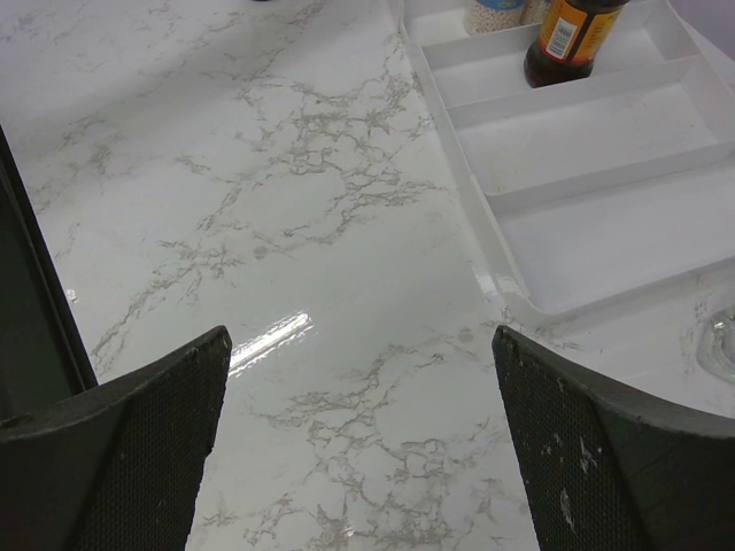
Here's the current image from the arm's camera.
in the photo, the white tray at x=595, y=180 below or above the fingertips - Above.
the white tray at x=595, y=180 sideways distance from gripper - Right 0.209 m.
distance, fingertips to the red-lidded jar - 0.380 m.
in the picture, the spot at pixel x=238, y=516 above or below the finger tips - Below.
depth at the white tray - 0.398 m.
